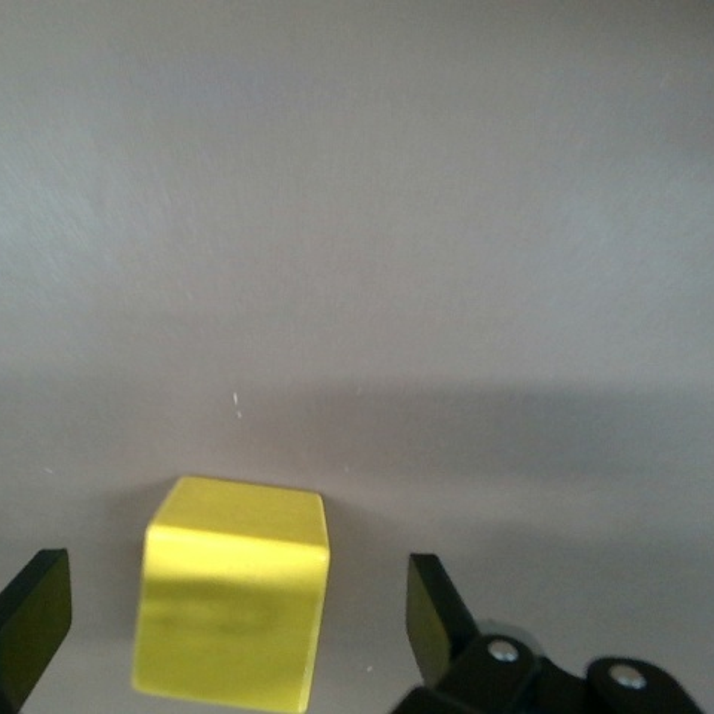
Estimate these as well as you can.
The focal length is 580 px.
**Question:** Homework: in the wrist camera image, how far above or below the gripper axis is the block at (x=235, y=610)?
**Answer:** 6 millimeters down.

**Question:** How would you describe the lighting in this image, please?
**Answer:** Dim and uneven, with soft shadows.

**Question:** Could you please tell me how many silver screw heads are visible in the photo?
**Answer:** There are two silver screw heads visible.

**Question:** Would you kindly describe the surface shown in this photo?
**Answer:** It is a plain, smooth grey surface with a few tiny white specks.

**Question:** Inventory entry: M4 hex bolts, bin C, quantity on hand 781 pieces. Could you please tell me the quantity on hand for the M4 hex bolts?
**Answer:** The quantity on hand is 781 pieces.

